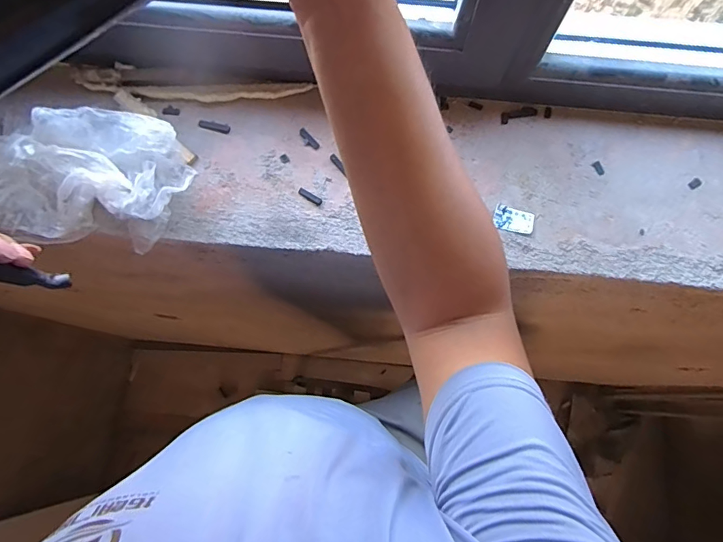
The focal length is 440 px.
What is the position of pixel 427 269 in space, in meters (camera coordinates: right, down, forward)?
(0.049, -0.001, 0.328)

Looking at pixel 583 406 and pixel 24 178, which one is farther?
pixel 583 406

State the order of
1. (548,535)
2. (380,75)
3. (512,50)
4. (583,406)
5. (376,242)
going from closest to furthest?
(548,535) < (380,75) < (376,242) < (512,50) < (583,406)

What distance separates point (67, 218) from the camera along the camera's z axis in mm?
520

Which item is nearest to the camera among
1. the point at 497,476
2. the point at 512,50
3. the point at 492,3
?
the point at 497,476

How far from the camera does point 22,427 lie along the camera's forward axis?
5.812 feet

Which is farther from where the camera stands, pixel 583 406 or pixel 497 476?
pixel 583 406

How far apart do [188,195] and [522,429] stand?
18.57 inches

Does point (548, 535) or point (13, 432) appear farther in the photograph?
point (13, 432)

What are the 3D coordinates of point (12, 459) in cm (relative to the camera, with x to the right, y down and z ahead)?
(-139.7, 75.3, 177.1)

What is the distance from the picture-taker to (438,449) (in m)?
0.283

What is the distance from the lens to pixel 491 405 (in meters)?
0.276

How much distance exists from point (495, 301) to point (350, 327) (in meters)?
0.974

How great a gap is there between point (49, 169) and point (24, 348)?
1577 mm

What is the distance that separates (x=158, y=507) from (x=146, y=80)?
533mm

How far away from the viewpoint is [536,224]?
553mm

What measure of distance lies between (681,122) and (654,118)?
0.120ft

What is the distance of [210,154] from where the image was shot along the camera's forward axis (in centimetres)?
57.8

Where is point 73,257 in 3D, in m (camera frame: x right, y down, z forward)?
(-0.471, -0.022, 0.722)

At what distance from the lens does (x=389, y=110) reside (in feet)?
0.936

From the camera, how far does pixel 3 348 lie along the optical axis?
1657 millimetres

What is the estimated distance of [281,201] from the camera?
559 millimetres

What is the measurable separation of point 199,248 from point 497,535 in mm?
470
